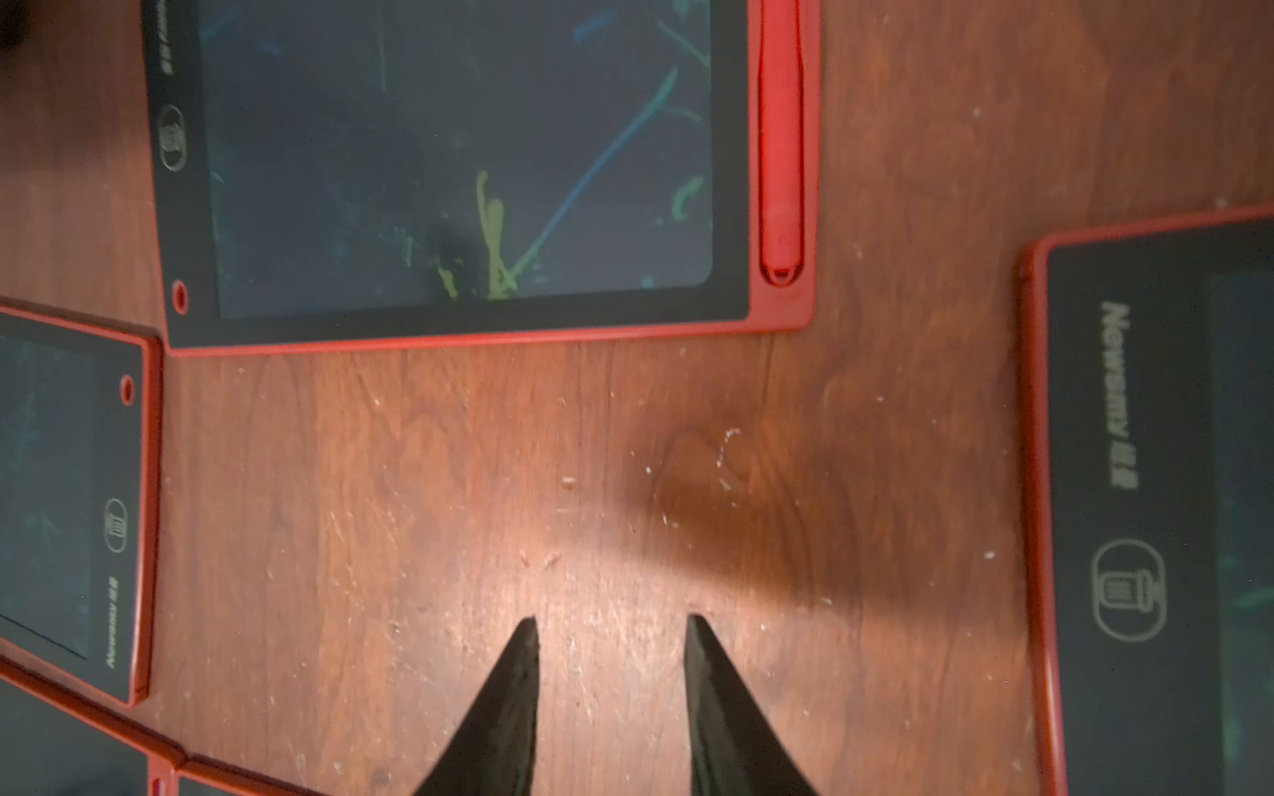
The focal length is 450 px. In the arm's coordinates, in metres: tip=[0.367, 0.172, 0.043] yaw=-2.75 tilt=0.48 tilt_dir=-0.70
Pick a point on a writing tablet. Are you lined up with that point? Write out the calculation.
Writing tablet: pixel (454, 158)
Going straight down, the gripper lands at: (647, 584)
Error right in the image: about -0.057 m
Error up in the image: about 0.112 m
Image right, in the arm's axes = (cos(yaw), sin(yaw)) = (cos(-2.75), sin(-2.75)) = (-0.924, -0.382)
Image up, in the arm's axes = (-sin(yaw), cos(yaw)) = (0.382, -0.924)
Move = error right * image right + error up * image up = -0.057 * (-0.924, -0.382) + 0.112 * (0.382, -0.924) = (0.095, -0.082) m
Target = tip + move = (0.367, 0.172) + (0.095, -0.082) = (0.462, 0.090) m
Distance to move = sqrt(0.095^2 + (-0.082)^2) = 0.125 m
Lined up (within 0.02 m)? 0.125 >= 0.02, so no
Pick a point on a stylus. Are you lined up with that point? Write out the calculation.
Stylus: pixel (780, 137)
Going straight down, the gripper lands at: (647, 584)
Error right in the image: about 0.033 m
Error up in the image: about 0.109 m
Image right, in the arm's axes = (cos(yaw), sin(yaw)) = (cos(-2.75), sin(-2.75)) = (-0.924, -0.382)
Image up, in the arm's axes = (-sin(yaw), cos(yaw)) = (0.382, -0.924)
Move = error right * image right + error up * image up = 0.033 * (-0.924, -0.382) + 0.109 * (0.382, -0.924) = (0.011, -0.113) m
Target = tip + move = (0.367, 0.172) + (0.011, -0.113) = (0.378, 0.059) m
Distance to move = sqrt(0.011^2 + (-0.113)^2) = 0.114 m
Lined up (within 0.02 m)? 0.114 >= 0.02, so no
